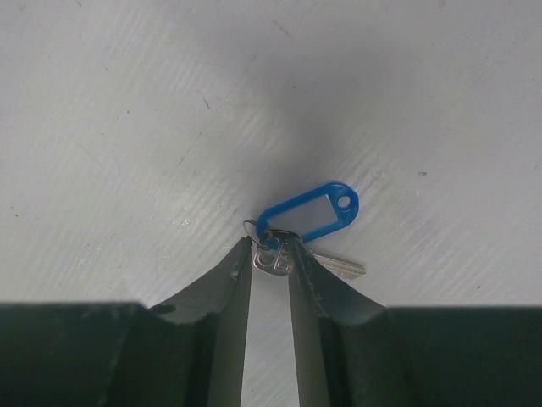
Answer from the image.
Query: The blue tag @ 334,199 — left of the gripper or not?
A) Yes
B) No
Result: B)
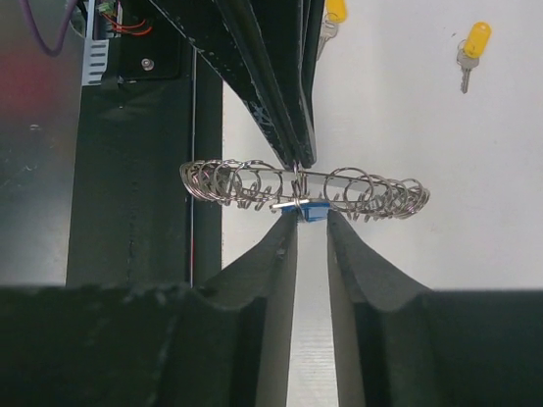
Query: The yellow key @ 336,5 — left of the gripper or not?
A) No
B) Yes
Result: A)
